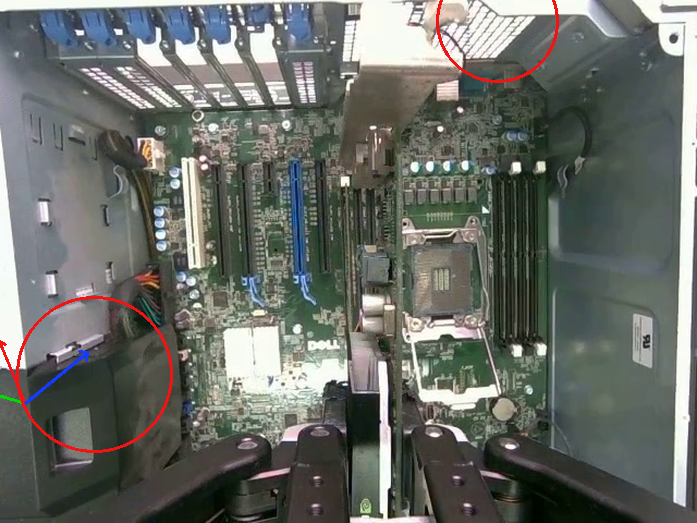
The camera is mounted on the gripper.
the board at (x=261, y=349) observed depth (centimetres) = 35.0
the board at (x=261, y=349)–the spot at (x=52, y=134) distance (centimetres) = 20.4
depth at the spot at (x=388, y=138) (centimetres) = 13.0
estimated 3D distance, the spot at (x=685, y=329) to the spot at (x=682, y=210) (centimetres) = 6.0
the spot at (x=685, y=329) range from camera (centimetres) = 21.4
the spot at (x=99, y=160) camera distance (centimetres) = 28.1
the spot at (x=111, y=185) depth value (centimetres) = 29.5
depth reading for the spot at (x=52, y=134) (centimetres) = 23.4
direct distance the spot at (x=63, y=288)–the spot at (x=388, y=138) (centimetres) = 20.8
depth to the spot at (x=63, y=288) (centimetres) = 23.7
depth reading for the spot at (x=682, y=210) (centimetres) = 21.0
